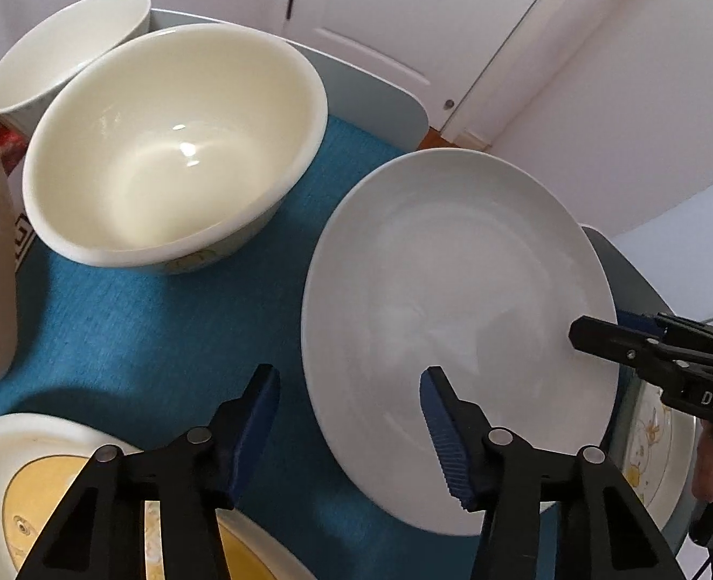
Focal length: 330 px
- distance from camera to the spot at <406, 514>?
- Its depth is about 9.5 cm.
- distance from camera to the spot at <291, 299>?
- Its depth is about 14.6 cm.
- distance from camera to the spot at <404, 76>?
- Its depth is about 102.4 cm.
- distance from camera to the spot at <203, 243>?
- Its depth is about 8.7 cm.
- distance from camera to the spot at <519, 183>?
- Its depth is about 15.3 cm.
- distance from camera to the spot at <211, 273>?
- Its depth is about 13.8 cm.
